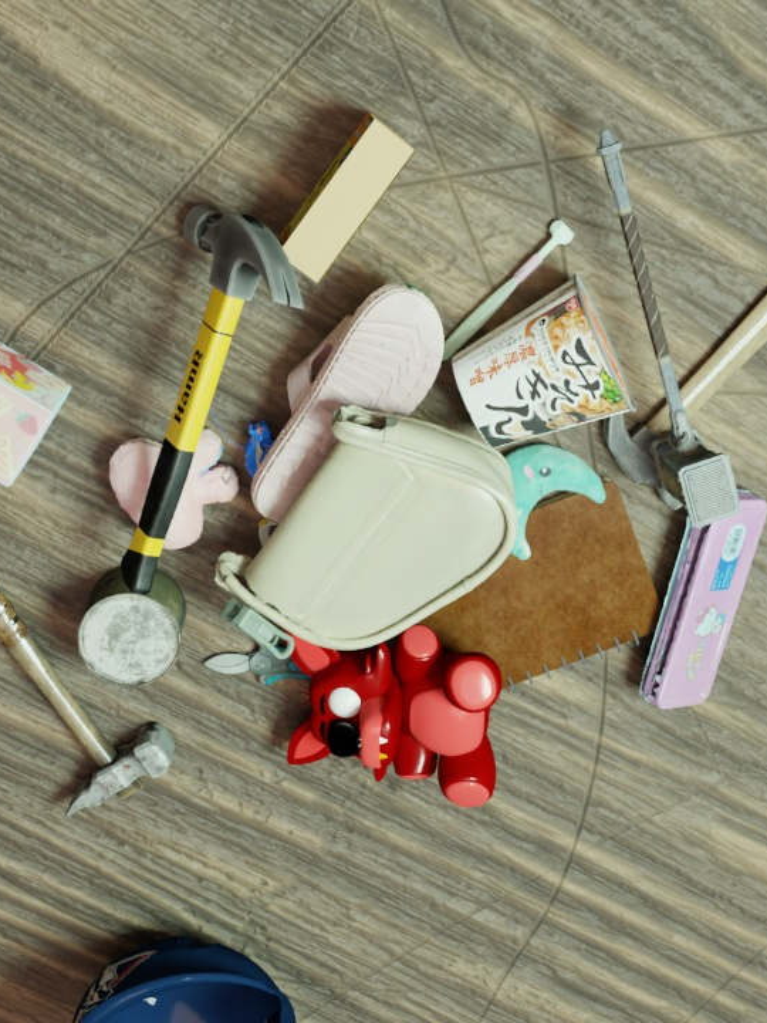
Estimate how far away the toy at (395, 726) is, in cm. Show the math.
Endpoints: (287, 747), (493, 749)
Physical size ≈ 18.5 cm
Size in pixels = √((493 - 287)² + (749 - 747)²) = 206 px
Focal length ≈ 1300 px
Distance from the camera = focal length × physical size / size in pixels = 1300 × 18.5 / 206 = 116.7 cm
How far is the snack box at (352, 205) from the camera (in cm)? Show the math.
Endpoints: (392, 131), (293, 267)
Physical size ≈ 13.5 cm
Size in pixels = √((392 - 293)² + (267 - 131)²) = 168 px
Distance from the camera = focal length × physical size / size in pixels = 1300 × 13.5 / 168 = 104.5 cm
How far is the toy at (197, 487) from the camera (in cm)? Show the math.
Endpoints: (110, 486), (239, 486)
Physical size ≈ 11.3 cm
Size in pixels = 239 - 110 = 129 px
Distance from the camera = focal length × physical size / size in pixels = 1300 × 11.3 / 129 = 113.9 cm
